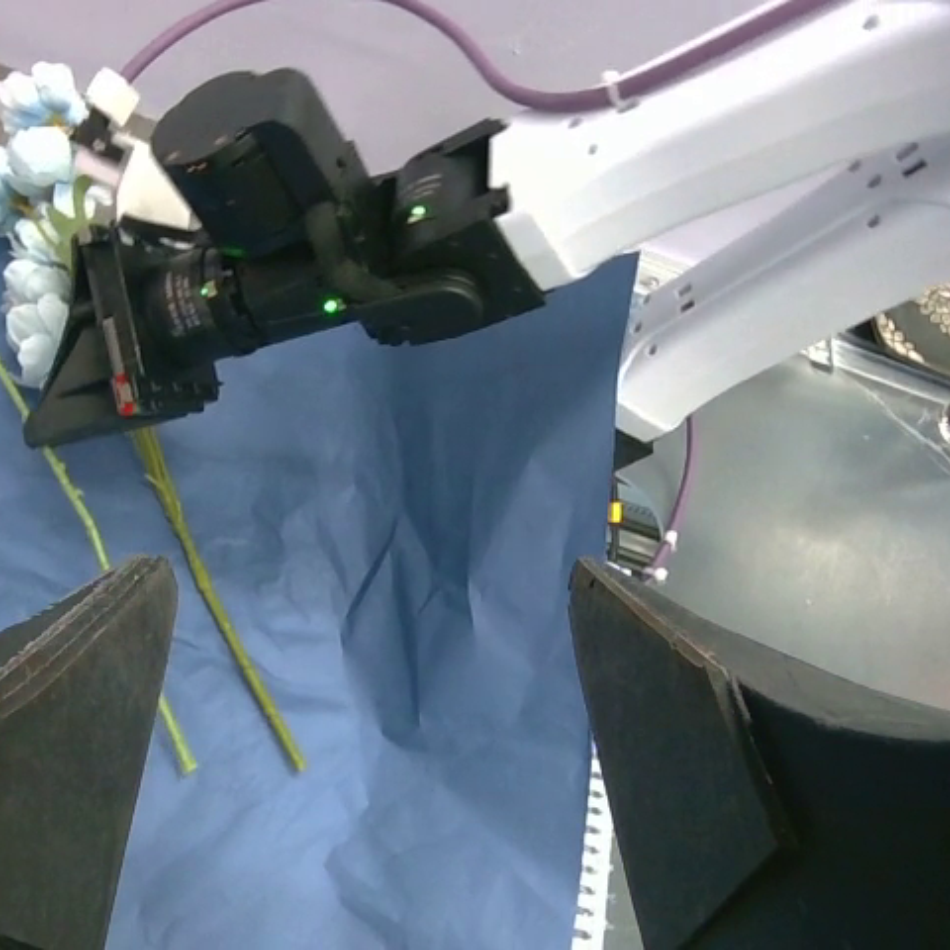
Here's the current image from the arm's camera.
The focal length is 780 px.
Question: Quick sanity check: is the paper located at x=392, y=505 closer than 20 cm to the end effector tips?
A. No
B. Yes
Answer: A. No

